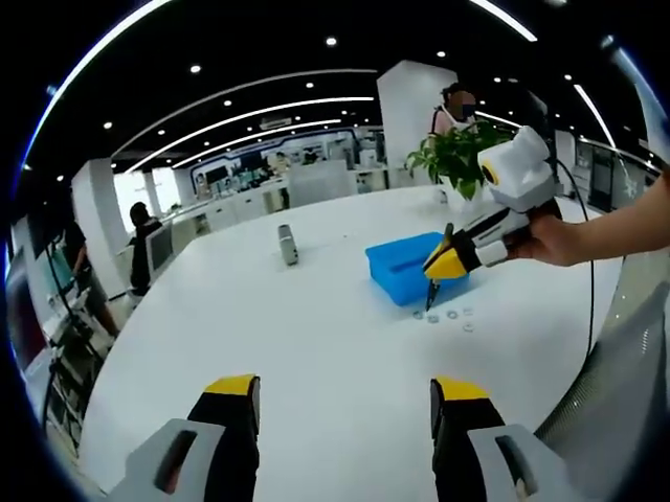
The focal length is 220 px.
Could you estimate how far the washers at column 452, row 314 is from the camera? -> 29.5 centimetres
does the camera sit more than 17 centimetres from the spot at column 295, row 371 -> Yes
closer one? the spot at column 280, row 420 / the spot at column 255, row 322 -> The spot at column 280, row 420
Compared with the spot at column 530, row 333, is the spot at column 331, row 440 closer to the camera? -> Yes
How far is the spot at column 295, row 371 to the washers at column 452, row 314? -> 23.1 centimetres
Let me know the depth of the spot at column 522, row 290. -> 30.3 centimetres
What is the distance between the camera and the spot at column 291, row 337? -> 30.4 centimetres
